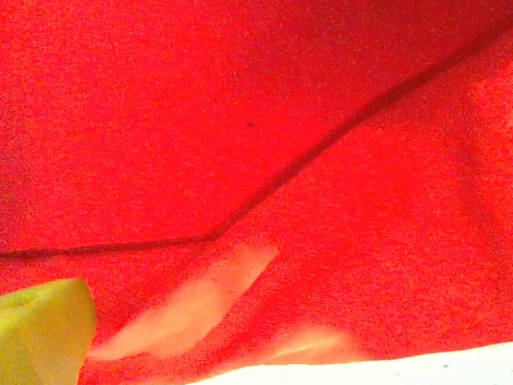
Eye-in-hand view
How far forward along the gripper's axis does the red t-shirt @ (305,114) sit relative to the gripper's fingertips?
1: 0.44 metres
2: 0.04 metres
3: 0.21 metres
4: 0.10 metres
4

